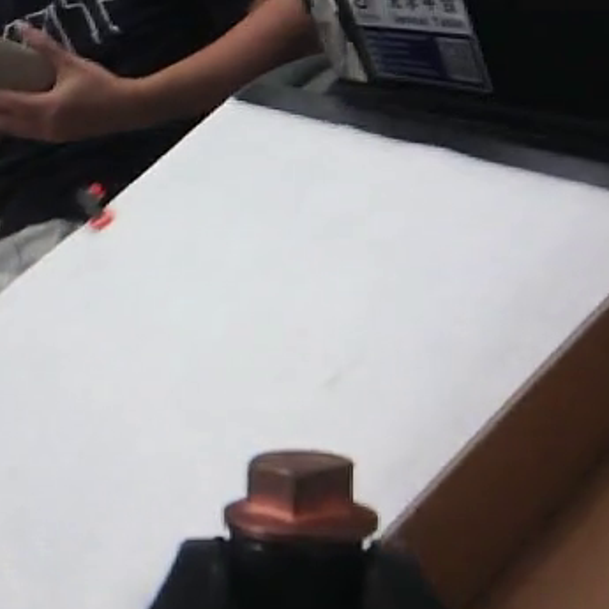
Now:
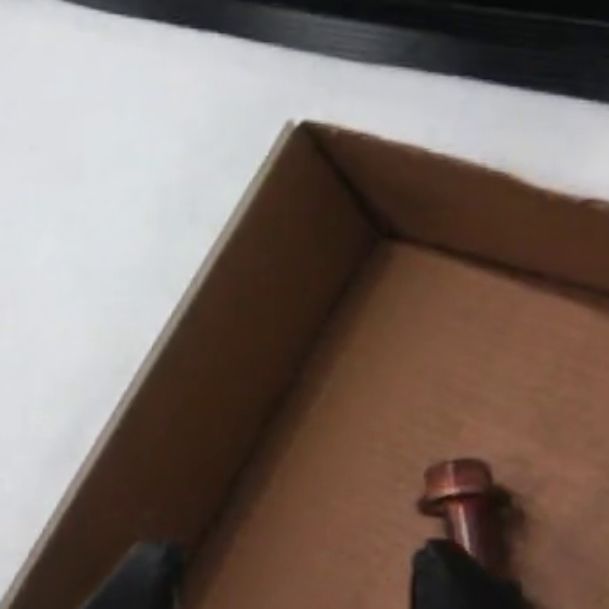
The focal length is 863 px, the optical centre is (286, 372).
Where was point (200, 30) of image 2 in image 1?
[557, 181]
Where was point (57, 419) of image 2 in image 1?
[396, 440]
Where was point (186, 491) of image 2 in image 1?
[528, 492]
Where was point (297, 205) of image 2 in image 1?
out of view
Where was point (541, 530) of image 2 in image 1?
out of view
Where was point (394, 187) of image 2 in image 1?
out of view
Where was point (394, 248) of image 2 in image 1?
out of view
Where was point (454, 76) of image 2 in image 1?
out of view
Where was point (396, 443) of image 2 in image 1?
out of view
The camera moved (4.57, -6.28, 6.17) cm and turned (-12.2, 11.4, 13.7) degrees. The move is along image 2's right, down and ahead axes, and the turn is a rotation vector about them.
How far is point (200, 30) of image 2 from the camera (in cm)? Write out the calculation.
Match in image 1: (557, 181)
Lens distortion: small
With the camera's turn undone = (557, 181) rotated by (12.2, -11.4, -13.7) degrees = (315, -55)
Shift in x = 315 - 200 = 115 px
Pixels from centre = 315 - 286 = 29 px
Depth = (focal length · move right - pixels from centre · move ahead) / shift = (863 · 4.57 - 29 · 6.17) / 115 = (3943.91 - 178.93) / 115 = 3764.98 / 115 = 32.7 cm
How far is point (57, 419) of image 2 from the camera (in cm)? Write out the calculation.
Match in image 1: (396, 440)
Lens distortion: small
With the camera's turn undone = (396, 440) rotated by (12.2, -11.4, -13.7) degrees = (216, 249)
Shift in y = 249 - 419 = -170 px
Pixels from centre = 249 - 372 = -123 px
Depth = (focal length · move down - pixels from centre · move ahead) / shift = (863 · (-6.28) - (-123) · 6.17) / (-170) = (-5419.64 - (-758.91)) / (-170) = -4660.73 / (-170) = 27.4 cm
